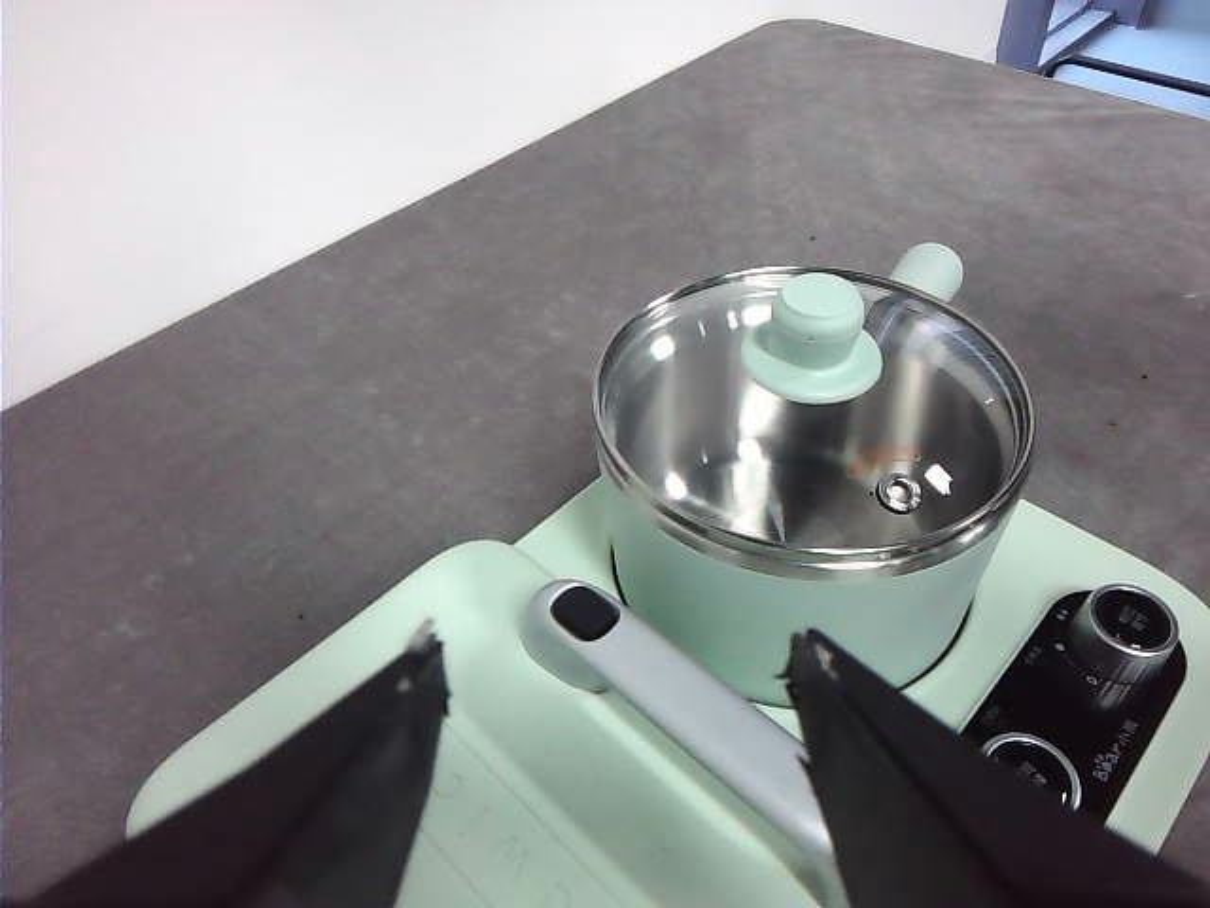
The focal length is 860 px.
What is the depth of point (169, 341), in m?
0.61
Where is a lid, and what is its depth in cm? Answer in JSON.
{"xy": [779, 379], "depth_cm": 29.9}
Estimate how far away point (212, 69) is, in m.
0.56
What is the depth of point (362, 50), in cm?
63.2
